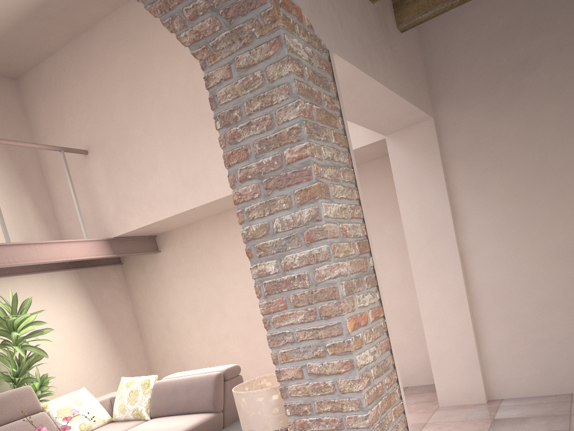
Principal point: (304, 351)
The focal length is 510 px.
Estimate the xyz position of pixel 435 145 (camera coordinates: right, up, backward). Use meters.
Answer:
(0.99, 1.55, -3.83)

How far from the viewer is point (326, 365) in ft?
6.93

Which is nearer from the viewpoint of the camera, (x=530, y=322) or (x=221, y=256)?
(x=530, y=322)

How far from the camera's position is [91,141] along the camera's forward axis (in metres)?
5.52

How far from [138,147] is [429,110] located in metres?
3.05

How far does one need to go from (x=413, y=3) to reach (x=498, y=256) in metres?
1.79

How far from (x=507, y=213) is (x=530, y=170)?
320 millimetres

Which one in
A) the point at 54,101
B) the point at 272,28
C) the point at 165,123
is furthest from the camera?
the point at 54,101

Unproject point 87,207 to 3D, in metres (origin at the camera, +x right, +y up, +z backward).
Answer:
(-2.46, 1.64, -5.78)

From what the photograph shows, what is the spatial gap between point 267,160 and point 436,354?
262 cm

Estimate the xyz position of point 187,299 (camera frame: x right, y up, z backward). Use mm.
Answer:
(-1445, 636, -6289)

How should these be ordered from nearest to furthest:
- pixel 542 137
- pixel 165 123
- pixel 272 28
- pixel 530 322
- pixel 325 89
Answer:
1. pixel 272 28
2. pixel 325 89
3. pixel 542 137
4. pixel 530 322
5. pixel 165 123

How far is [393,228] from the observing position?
16.0 ft

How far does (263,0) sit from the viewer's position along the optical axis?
1804mm

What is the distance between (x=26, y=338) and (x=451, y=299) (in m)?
3.81

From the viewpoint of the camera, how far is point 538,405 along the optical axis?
12.3 ft

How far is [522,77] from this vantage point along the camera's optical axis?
3535 mm

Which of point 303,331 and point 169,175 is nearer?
point 303,331

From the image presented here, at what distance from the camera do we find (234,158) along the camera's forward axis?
2.09 metres

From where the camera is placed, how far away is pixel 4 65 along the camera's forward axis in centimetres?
550

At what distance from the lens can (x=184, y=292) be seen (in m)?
6.29

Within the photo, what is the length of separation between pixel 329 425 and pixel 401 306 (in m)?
3.08

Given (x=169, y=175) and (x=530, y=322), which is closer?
(x=530, y=322)
